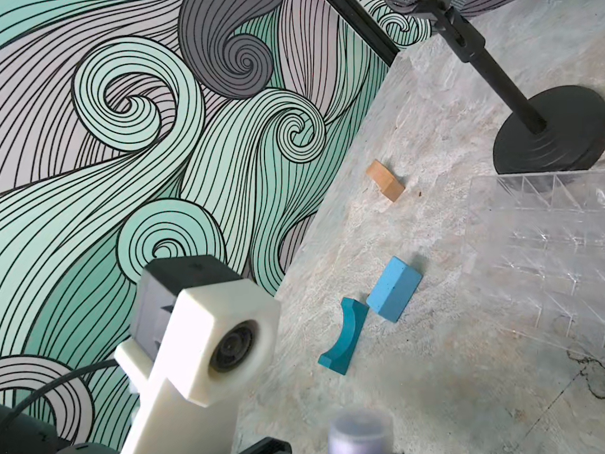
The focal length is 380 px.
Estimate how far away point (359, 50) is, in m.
0.750
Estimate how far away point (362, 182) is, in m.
0.547
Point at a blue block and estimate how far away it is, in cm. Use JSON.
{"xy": [399, 280], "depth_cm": 37.6}
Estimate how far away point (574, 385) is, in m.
0.248
